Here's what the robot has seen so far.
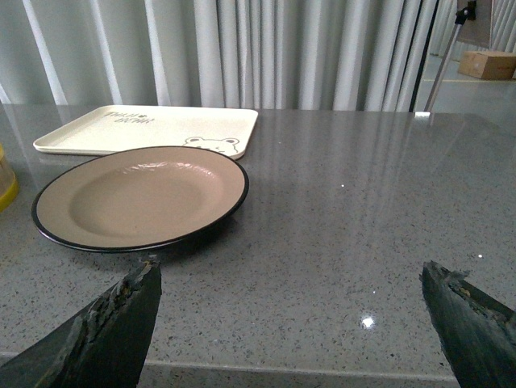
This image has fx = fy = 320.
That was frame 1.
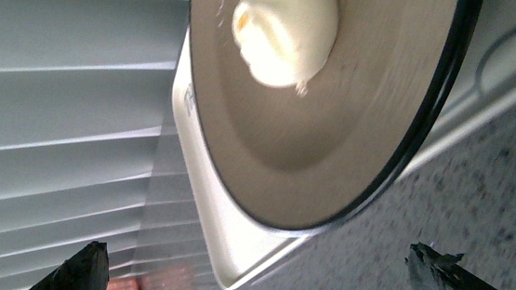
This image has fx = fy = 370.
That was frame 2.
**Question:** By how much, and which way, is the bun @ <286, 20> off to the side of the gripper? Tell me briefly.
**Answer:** Close to 2.0 cm right.

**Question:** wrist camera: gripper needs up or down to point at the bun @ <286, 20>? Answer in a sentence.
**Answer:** Move the hand up.

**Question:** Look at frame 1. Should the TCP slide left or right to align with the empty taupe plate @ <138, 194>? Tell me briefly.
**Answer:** Left.

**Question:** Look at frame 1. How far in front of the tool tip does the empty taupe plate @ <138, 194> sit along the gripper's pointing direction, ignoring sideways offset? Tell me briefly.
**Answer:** 27.1 cm or so.

